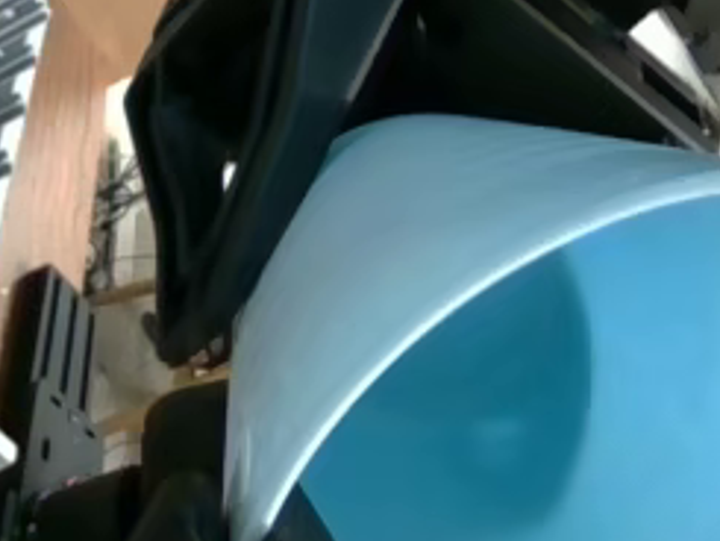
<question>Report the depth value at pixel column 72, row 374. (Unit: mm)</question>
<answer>590</answer>
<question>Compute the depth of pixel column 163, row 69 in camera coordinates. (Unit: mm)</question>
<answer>165</answer>
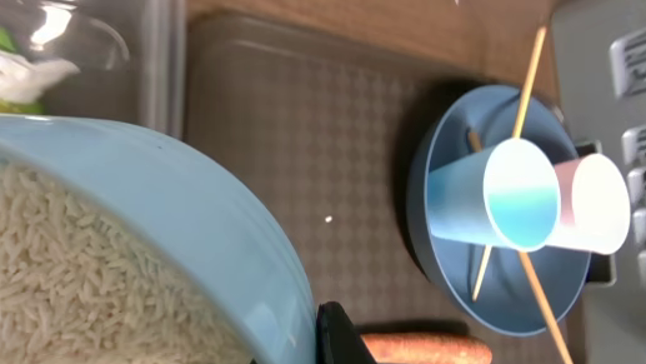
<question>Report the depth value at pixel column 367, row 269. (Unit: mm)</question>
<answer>318</answer>
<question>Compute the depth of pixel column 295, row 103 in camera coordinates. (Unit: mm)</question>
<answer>309</answer>
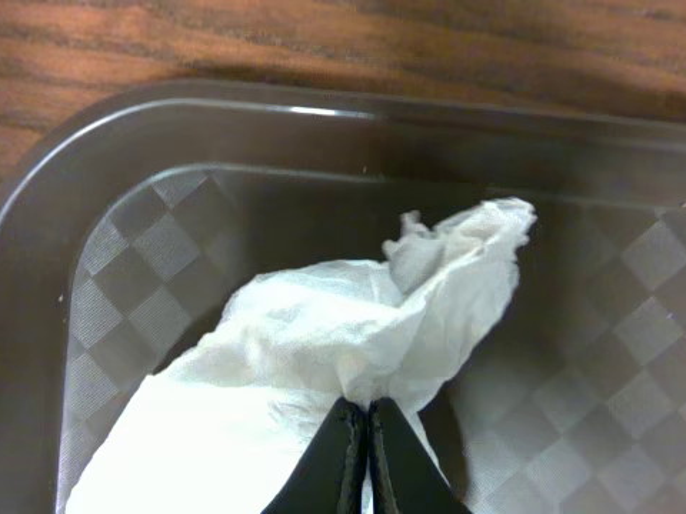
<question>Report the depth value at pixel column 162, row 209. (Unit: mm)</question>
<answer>111</answer>
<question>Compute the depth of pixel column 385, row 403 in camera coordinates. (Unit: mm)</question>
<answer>89</answer>
